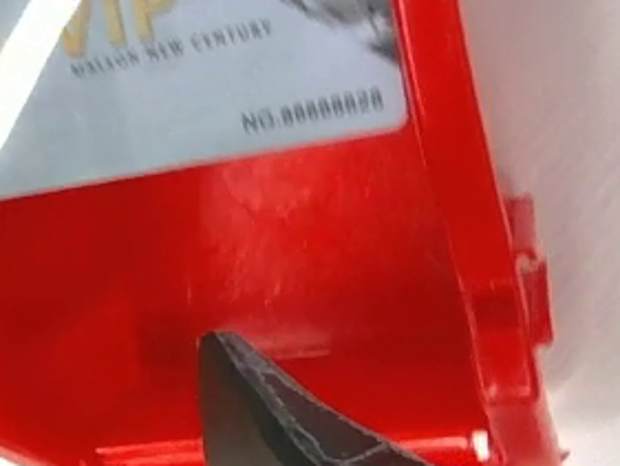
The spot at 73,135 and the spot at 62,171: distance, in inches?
0.3in.
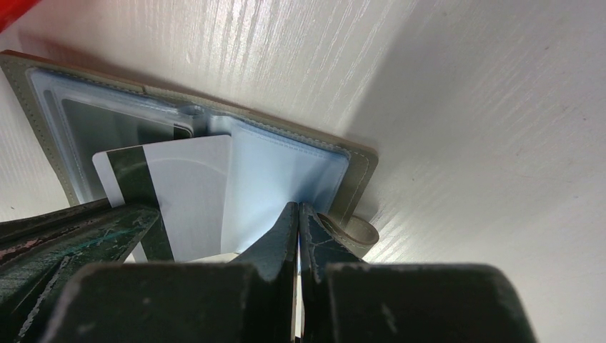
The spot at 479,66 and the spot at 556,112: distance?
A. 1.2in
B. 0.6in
A
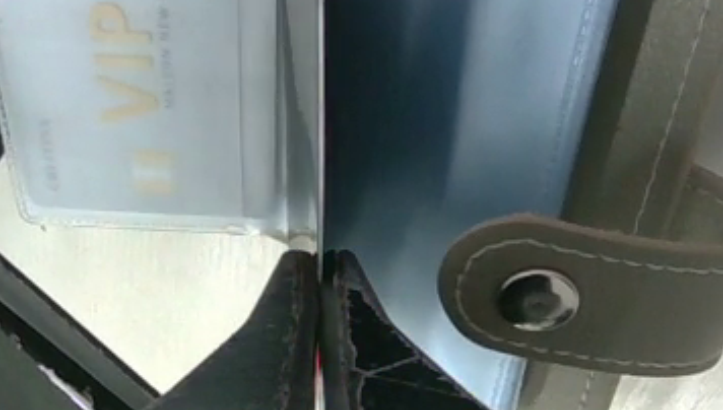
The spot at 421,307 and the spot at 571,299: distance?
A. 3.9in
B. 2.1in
B
